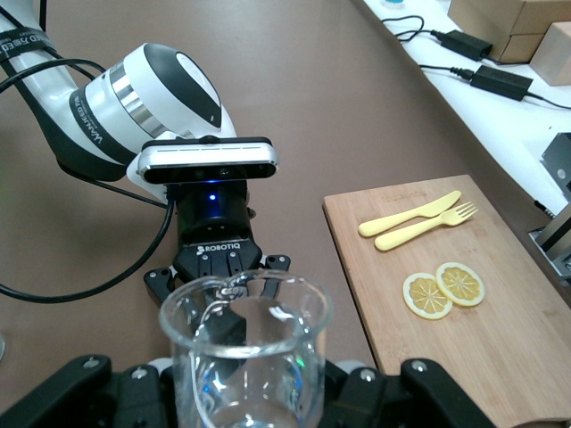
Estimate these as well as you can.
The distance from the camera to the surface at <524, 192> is 53.2 centimetres.
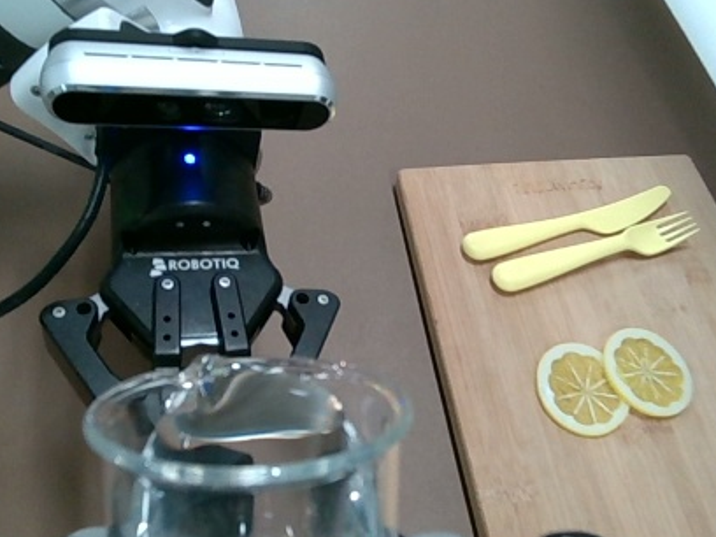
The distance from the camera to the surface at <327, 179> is 50.9 centimetres.
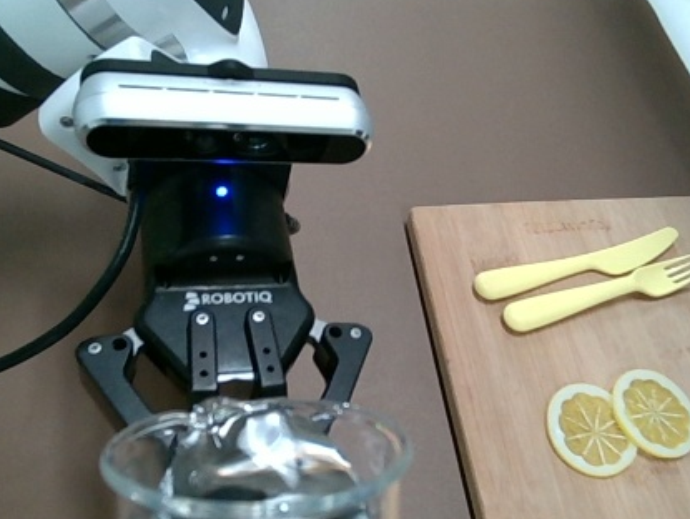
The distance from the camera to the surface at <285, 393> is 23.1 centimetres.
